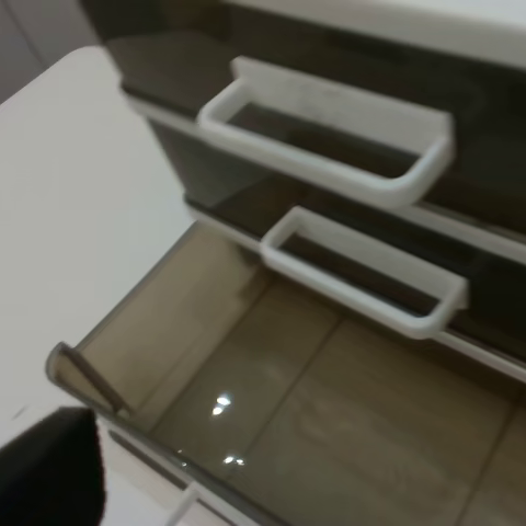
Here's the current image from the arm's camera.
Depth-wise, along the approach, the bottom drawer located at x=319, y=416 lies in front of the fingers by 27 centimeters.
